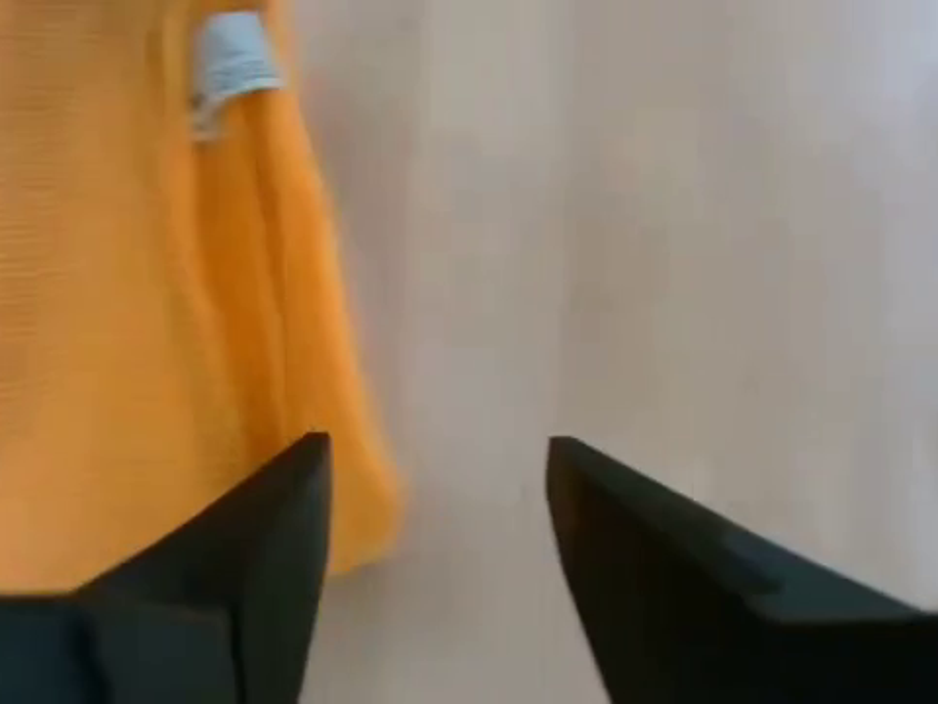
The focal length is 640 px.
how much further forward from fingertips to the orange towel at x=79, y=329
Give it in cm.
About 3.4 cm
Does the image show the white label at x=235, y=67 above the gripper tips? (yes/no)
Yes
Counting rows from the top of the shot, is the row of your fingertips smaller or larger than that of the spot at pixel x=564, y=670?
Smaller
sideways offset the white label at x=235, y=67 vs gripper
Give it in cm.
Left by 4.2 cm
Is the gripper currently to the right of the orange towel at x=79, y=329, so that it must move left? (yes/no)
Yes
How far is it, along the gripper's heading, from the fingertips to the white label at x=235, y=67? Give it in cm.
About 5.0 cm
